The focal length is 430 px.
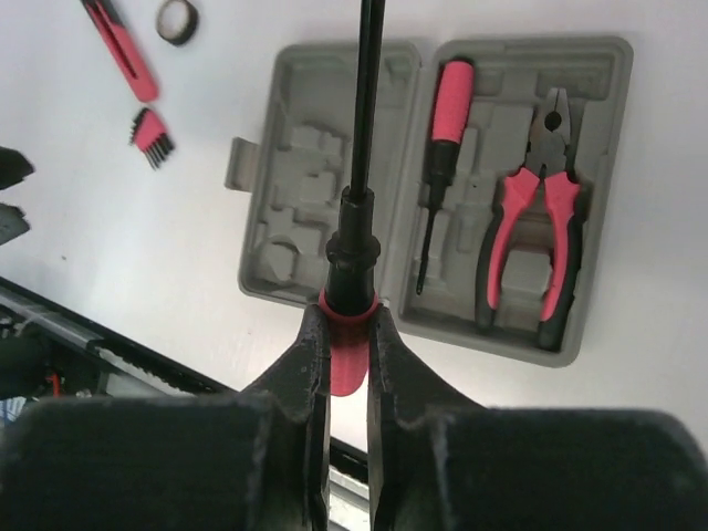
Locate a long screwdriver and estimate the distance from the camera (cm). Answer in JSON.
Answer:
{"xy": [355, 221], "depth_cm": 11.4}

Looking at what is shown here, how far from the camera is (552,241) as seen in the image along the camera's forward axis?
27.6cm

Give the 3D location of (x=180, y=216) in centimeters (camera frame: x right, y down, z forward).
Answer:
(-16.7, -4.6, 40.7)

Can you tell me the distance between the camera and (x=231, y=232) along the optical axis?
384 millimetres

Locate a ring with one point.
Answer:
[177, 18]

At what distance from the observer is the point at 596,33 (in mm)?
279

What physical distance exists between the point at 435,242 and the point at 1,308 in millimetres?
498

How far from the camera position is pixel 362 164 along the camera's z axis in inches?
4.08

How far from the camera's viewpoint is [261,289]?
348mm

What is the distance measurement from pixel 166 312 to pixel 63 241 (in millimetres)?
170

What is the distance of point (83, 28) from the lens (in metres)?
0.472

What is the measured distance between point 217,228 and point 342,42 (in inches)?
7.44

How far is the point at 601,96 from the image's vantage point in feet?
0.860

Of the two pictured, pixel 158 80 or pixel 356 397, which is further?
pixel 158 80

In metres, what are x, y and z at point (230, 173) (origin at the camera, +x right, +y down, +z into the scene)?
(-0.099, -0.072, 0.337)

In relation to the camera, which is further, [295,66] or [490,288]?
[295,66]

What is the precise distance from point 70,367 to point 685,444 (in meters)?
0.535

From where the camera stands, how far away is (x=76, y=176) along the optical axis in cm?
46.6

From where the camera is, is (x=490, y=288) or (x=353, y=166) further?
(x=490, y=288)
